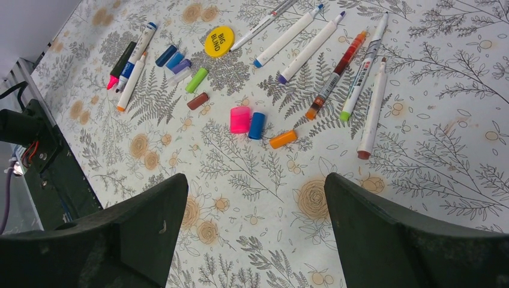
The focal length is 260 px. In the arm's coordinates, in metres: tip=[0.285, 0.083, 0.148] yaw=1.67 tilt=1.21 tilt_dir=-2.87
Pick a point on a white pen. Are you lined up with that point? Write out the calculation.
White pen: at (365, 149)
Going straight down, the gripper lands at: (314, 200)
Offset right in the image ~ 0.057 m
Offset up in the image ~ 0.046 m
Image right, in the arm's axes = (cos(yaw), sin(yaw)) = (cos(1.67), sin(1.67)) = (-0.099, 0.995)
Image up, in the arm's axes = (-sin(yaw), cos(yaw)) = (-0.995, -0.099)
Move = offset right * image right + offset up * image up = 0.057 * (-0.099, 0.995) + 0.046 * (-0.995, -0.099) = (-0.051, 0.052) m
Target = tip + move = (0.285, 0.083) + (-0.051, 0.052) = (0.234, 0.135) m
Distance to move = sqrt((-0.051)**2 + 0.052**2) = 0.073 m
Lined up (within 0.02 m)? 0.073 >= 0.02, so no
